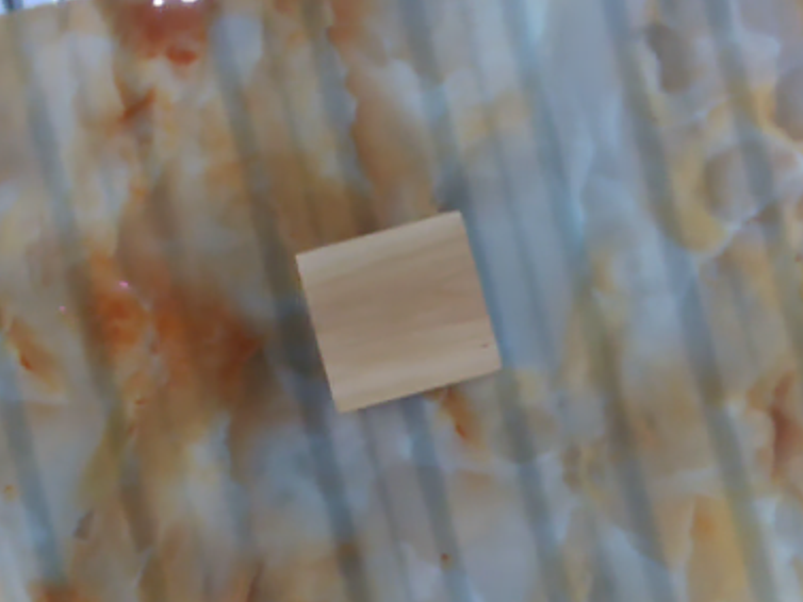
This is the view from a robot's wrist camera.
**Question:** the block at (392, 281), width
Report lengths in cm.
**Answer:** 6.0 centimeters.

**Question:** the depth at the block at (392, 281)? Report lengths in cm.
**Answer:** 33.6 centimeters.

